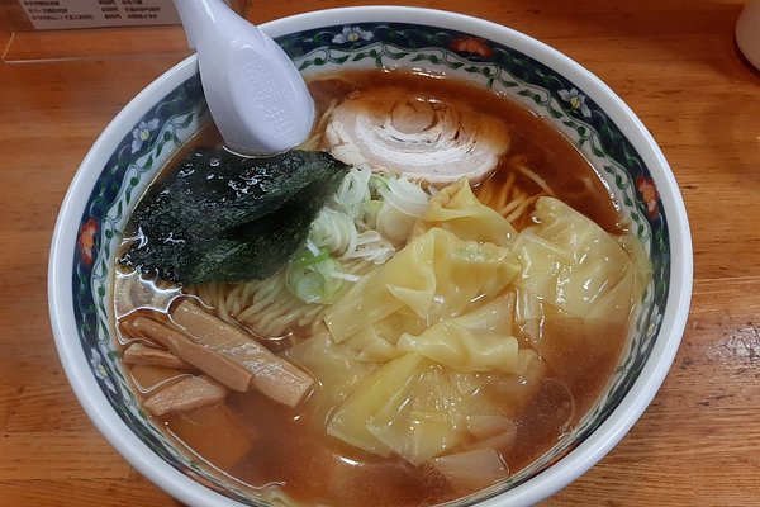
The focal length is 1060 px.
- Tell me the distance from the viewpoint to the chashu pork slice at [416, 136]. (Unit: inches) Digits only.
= 15.4
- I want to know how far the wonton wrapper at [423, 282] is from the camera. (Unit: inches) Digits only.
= 13.2
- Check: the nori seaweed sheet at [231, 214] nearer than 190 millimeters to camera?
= no
